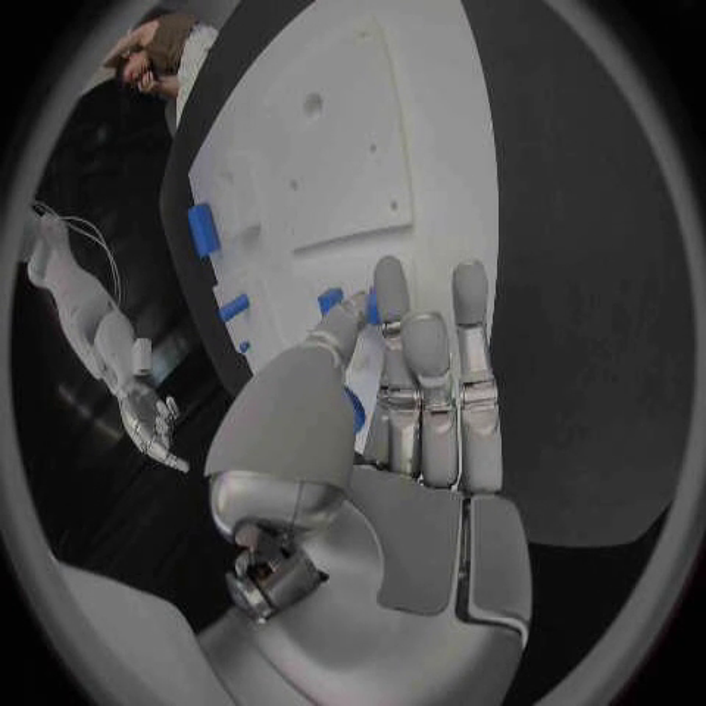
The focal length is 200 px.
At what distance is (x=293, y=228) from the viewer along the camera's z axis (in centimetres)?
15.2

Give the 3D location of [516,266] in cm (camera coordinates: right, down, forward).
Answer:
(9.7, -4.2, 9.3)

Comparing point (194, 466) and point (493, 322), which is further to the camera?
point (194, 466)

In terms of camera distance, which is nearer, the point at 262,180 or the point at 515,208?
the point at 515,208

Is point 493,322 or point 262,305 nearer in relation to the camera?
point 493,322

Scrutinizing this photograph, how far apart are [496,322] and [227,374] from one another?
65.7 centimetres

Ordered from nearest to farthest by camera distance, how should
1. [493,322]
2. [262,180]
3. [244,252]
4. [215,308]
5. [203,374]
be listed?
[493,322] < [262,180] < [244,252] < [215,308] < [203,374]

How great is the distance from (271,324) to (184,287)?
0.483 metres

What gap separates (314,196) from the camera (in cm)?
12.9

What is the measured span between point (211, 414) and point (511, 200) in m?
1.532

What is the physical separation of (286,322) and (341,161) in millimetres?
156

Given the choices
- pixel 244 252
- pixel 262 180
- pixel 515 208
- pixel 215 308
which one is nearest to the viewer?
pixel 515 208

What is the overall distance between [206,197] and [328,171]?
0.763ft

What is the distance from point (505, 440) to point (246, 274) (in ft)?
1.094

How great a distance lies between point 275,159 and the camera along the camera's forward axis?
0.428ft

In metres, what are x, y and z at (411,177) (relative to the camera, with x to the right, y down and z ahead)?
(0.033, -0.086, 0.102)

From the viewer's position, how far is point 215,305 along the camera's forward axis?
350mm

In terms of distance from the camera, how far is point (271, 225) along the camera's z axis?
171mm

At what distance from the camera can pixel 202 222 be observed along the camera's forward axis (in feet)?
0.658

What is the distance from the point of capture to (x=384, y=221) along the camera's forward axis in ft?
0.376

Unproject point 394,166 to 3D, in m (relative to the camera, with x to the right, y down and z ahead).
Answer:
(0.022, -0.087, 0.096)

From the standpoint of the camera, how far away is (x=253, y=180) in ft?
0.508

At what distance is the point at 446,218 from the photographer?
0.338 ft
